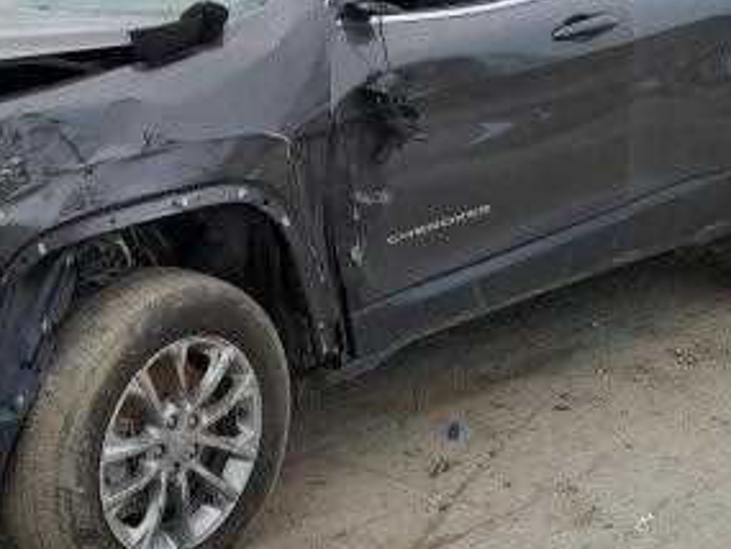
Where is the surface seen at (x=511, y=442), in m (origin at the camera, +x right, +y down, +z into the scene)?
(0.45, 0.52, 4.35)

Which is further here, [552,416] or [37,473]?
[552,416]

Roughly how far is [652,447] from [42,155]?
7.19ft

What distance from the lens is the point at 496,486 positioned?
4.07m

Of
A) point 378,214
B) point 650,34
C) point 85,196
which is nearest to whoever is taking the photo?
point 85,196

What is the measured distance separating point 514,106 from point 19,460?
1819 mm

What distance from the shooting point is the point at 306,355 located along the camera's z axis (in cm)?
374

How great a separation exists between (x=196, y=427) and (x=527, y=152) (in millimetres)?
1388

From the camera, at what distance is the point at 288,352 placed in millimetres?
3772

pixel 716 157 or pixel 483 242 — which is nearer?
pixel 483 242

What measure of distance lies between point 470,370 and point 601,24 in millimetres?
1301

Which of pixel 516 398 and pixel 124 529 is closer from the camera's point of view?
pixel 124 529

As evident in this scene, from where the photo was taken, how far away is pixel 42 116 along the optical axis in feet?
10.0

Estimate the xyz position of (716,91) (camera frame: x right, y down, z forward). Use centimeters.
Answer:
(119, -63, 483)

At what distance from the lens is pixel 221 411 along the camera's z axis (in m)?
3.44

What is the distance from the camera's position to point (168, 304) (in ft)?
10.6

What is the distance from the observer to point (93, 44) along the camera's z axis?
128 inches

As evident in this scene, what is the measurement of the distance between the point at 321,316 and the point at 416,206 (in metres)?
0.44

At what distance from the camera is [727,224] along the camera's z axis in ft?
16.6

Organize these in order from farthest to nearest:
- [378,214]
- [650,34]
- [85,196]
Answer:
1. [650,34]
2. [378,214]
3. [85,196]

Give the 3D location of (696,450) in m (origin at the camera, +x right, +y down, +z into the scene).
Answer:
(0.99, 0.52, 4.30)

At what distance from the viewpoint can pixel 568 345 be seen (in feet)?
16.9

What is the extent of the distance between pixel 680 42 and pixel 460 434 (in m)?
1.49
